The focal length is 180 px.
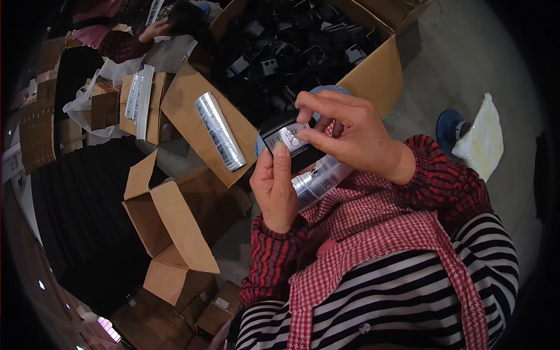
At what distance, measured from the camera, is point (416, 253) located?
5.99 inches

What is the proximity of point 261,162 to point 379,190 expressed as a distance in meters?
0.256

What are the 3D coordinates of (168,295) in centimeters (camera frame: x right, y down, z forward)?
(-37.8, 41.6, 44.9)

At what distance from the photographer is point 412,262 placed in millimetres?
151

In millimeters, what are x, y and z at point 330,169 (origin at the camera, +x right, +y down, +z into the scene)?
(108, -18, 339)

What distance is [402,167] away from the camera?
6.92 inches

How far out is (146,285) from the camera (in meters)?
0.508

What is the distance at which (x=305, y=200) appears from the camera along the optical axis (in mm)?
377

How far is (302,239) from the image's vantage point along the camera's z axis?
250 mm

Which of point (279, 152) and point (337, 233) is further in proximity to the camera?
point (337, 233)

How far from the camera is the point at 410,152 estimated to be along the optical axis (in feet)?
0.595

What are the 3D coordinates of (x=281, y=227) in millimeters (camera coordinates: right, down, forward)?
(8, 67, 240)

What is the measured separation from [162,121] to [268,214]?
75.1 cm

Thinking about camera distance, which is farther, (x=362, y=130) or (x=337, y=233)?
(x=337, y=233)

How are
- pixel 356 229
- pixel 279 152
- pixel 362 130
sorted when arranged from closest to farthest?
pixel 362 130 → pixel 279 152 → pixel 356 229

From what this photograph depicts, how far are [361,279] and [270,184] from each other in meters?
0.178

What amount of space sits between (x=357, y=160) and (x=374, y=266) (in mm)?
138

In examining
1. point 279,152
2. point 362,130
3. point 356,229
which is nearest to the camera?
point 362,130

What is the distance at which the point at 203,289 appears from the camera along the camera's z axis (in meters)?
1.220

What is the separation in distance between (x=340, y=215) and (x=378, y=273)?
0.590ft

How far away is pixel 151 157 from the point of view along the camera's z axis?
20.18 inches

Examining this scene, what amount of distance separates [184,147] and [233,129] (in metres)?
0.619
